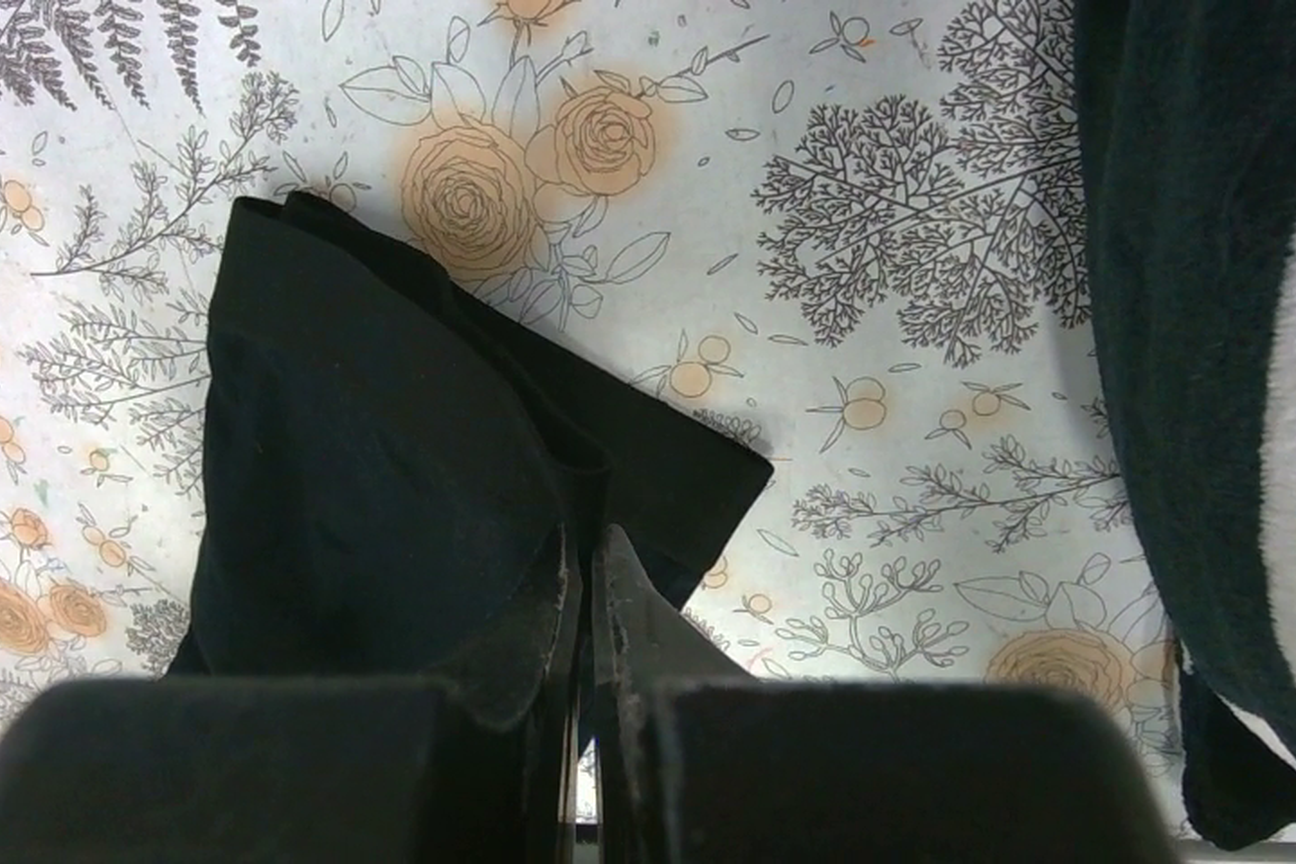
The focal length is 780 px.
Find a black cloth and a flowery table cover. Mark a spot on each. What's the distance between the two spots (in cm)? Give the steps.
Black cloth: pixel (418, 436), depth ≈ 21.4 cm
Flowery table cover: pixel (746, 188), depth ≈ 19.4 cm
Offset in the image plane ≈ 10.6 cm
Depth offset = 21.4 - 19.4 = 2.0 cm
Distance = √(offset in the image plane² + depth offset²) = √(10.6² + 2.0²) = 10.8 cm
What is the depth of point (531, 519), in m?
0.195
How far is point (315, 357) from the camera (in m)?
0.223
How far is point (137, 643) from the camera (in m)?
0.323
